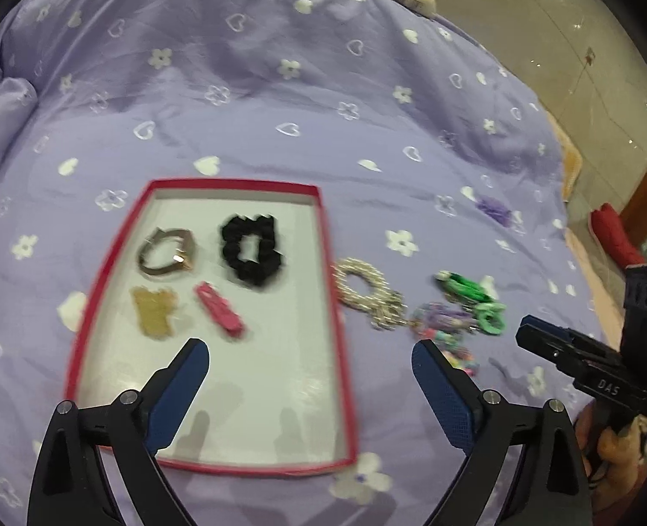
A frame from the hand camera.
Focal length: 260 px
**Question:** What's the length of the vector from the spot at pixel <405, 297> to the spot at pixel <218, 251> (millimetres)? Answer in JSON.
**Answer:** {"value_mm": 196}

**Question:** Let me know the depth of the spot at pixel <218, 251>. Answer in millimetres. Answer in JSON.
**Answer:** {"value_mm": 248}

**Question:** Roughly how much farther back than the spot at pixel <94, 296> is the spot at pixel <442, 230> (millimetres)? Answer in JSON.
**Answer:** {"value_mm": 197}

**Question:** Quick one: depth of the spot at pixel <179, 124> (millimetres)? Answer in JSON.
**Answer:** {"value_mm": 326}

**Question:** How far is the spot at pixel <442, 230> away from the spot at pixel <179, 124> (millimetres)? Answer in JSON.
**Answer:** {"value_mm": 432}

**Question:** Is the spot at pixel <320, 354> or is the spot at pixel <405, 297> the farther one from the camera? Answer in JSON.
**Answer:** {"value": "spot at pixel <405, 297>"}

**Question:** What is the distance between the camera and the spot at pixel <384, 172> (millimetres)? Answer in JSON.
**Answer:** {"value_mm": 392}

